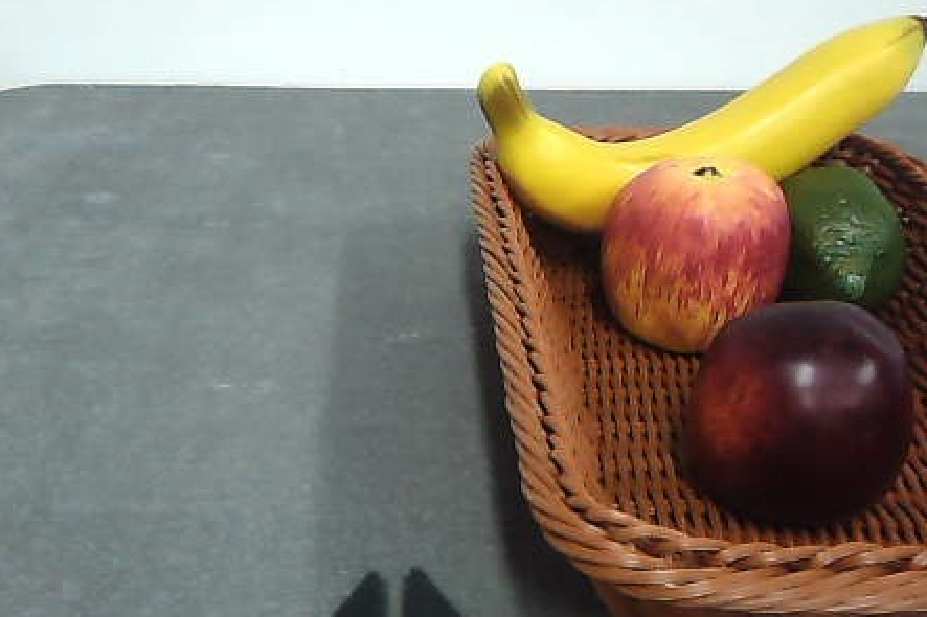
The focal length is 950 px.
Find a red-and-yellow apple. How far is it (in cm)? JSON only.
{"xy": [695, 249], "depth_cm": 34.0}
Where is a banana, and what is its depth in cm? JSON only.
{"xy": [718, 130], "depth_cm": 40.3}
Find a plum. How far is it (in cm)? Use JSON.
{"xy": [802, 408], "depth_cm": 26.8}
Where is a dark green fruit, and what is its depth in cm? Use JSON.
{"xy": [846, 235], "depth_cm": 36.4}
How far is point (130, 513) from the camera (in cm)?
30.5
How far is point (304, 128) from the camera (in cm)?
62.6
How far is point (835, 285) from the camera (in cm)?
36.1
